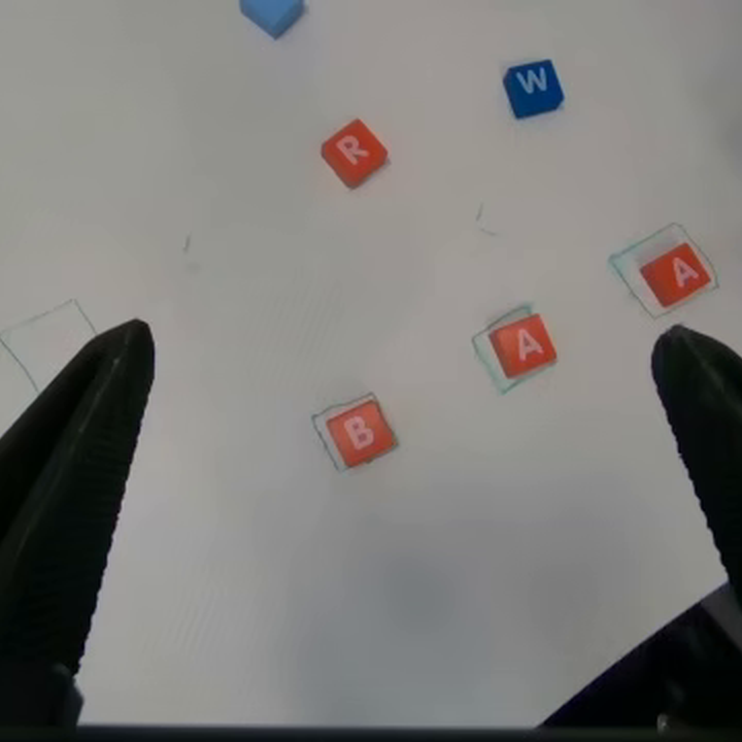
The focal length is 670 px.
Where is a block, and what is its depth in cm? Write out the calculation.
Pixel: (534, 93)
Edges: (507, 96), (559, 81)
Size in the image = √((559 − 507)² + (96 − 81)²) = 54 px
Actual size ≈ 3.5 cm
Distance from the camera = focal length × actual size ÷ size in the image = 670 × 3.5 ÷ 54 = 43.4 cm
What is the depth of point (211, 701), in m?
0.365
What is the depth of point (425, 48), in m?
0.443
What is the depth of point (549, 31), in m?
0.453
